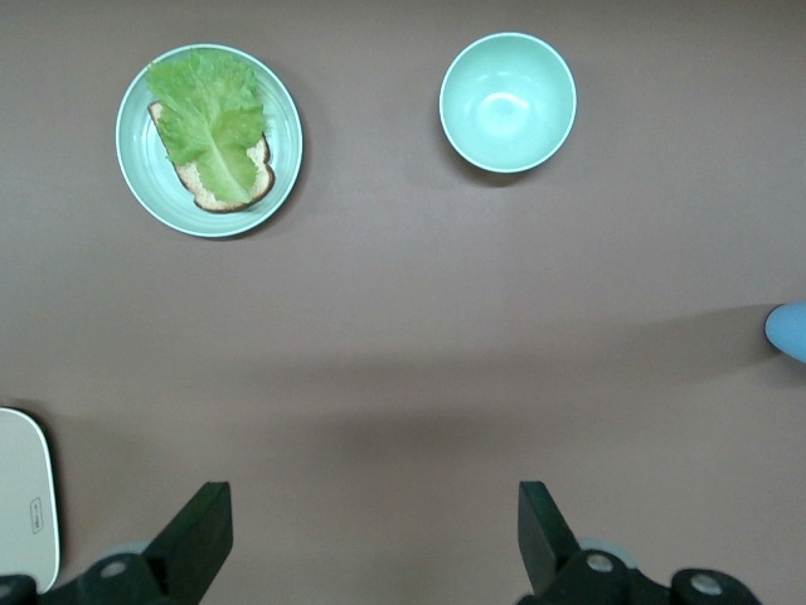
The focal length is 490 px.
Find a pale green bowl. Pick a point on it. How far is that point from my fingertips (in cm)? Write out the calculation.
Where the fingertips would meet: at (376, 492), depth ≈ 16.4 cm
Pale green bowl: at (508, 95), depth ≈ 52.0 cm
Forward = object depth - fingertip depth = 52.0 - 16.4 = 35.6 cm
Right of the fingertips ≈ 11.9 cm
Down from the fingertips ≈ -29.0 cm
Total distance = √(forward² + right² + down²) = √(35.6² + 11.9² + (-29.0)²) = 47.4 cm
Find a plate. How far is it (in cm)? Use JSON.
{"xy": [149, 173], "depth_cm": 53.5}
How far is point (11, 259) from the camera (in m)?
0.560
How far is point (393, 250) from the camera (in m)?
0.554
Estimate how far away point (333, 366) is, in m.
0.568
